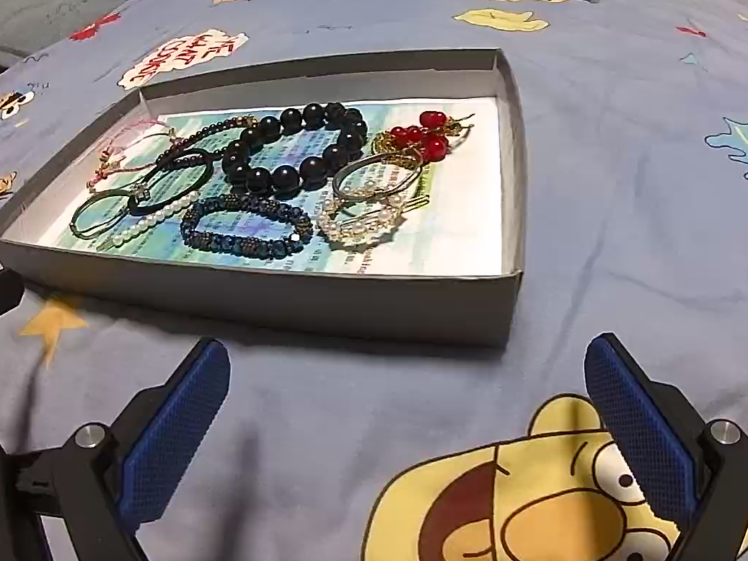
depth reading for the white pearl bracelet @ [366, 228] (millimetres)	195
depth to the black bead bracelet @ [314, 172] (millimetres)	221
